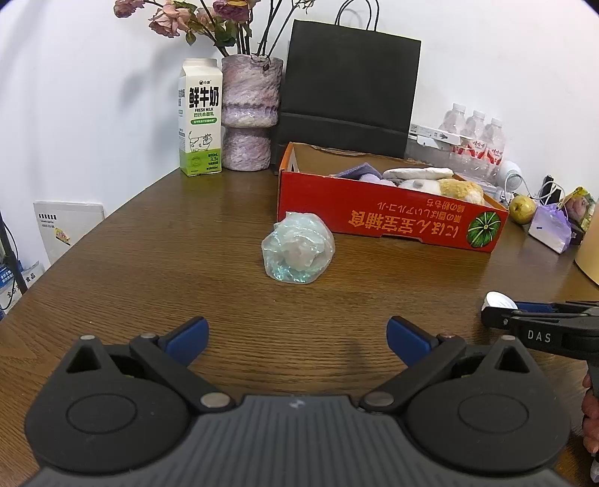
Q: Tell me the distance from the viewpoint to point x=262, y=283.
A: Its depth is about 9.7 in.
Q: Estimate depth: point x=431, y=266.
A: It's 11.8 in away.
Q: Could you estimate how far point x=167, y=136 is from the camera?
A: Its depth is about 24.7 in.
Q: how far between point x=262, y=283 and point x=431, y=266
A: I'd say 7.7 in.
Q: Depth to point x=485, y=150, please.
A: It's about 21.5 in away.
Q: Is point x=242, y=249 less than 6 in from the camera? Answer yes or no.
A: no
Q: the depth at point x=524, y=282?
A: About 11.5 in from the camera.
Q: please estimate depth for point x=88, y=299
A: 7.7 in.
